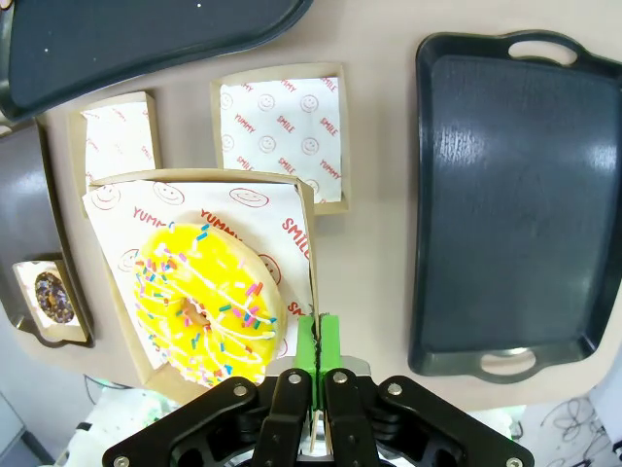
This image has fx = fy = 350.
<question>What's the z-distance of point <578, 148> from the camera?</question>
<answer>30.4 cm</answer>
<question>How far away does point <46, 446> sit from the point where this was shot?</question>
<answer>254.9 cm</answer>
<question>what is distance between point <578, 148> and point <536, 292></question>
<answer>18.0 cm</answer>
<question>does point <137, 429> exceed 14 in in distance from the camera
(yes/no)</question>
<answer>Yes</answer>
